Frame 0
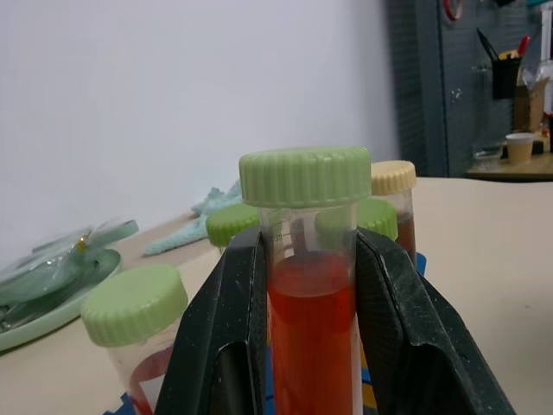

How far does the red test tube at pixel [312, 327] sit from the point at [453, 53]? Roughly 106.5 centimeters.
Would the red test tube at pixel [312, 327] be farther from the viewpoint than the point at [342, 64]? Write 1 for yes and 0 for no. 0
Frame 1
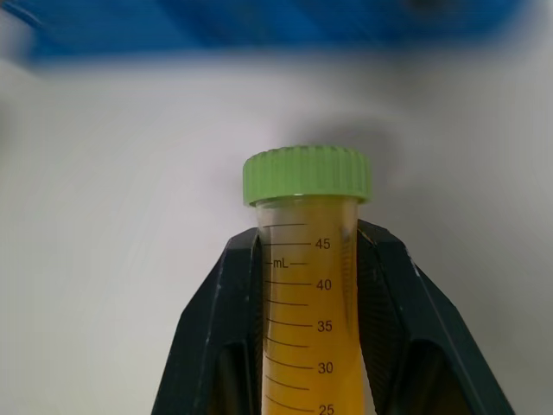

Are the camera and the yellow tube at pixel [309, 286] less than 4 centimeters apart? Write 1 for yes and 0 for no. 0
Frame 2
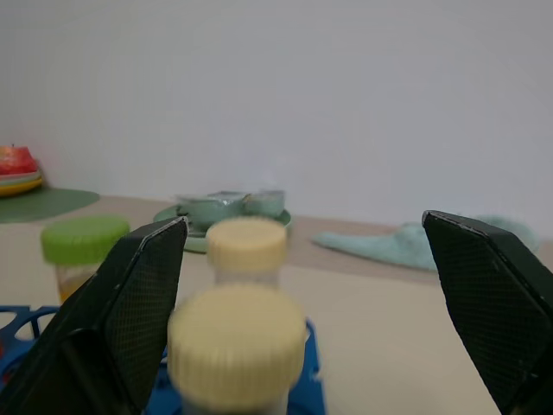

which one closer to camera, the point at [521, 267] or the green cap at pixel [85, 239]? The point at [521, 267].
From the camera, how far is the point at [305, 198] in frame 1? Roughly 8.4 centimeters.
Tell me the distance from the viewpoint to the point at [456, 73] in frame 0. Roughly 94.8 centimeters.
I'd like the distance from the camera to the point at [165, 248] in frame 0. Roughly 48.5 centimeters.
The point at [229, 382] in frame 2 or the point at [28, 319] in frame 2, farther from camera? The point at [28, 319] in frame 2.
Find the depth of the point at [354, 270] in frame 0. Roughly 8.8 centimeters.
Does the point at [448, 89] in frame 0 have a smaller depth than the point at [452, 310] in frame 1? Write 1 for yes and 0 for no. 0
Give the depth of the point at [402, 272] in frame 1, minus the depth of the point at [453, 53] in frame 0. -85.4 centimeters.
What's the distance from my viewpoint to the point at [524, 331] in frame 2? Roughly 6.2 centimeters.
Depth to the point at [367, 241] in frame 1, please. Roughly 8.3 centimeters.
